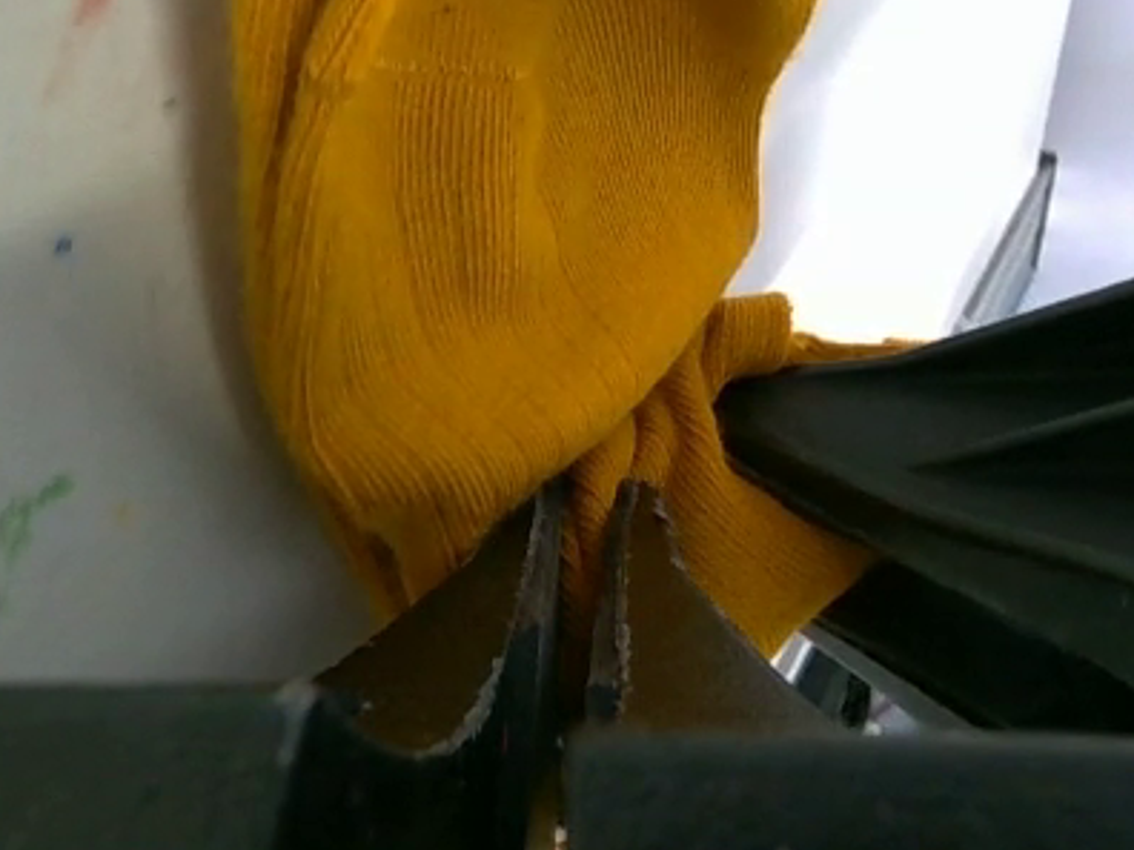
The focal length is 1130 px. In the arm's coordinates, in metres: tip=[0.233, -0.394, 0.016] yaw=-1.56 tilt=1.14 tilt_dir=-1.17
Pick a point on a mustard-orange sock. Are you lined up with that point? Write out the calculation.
Mustard-orange sock: pixel (502, 193)
Where the gripper would land if it went straight down: (595, 500)
Error right in the image ~ -0.015 m
Error up in the image ~ 0.048 m
Image right, in the arm's axes = (cos(yaw), sin(yaw)) = (cos(-1.56), sin(-1.56)) = (0.011, -1.000)
Image up, in the arm's axes = (-sin(yaw), cos(yaw)) = (1.000, 0.011)
Move = error right * image right + error up * image up = -0.015 * (0.011, -1.000) + 0.048 * (1.000, 0.011) = (0.048, 0.016) m
Target = tip + move = (0.233, -0.394) + (0.048, 0.016) = (0.281, -0.378) m
Distance to move = sqrt(0.048**2 + 0.016**2) = 0.051 m
Lined up (within 0.02 m)? 0.051 >= 0.02, so no
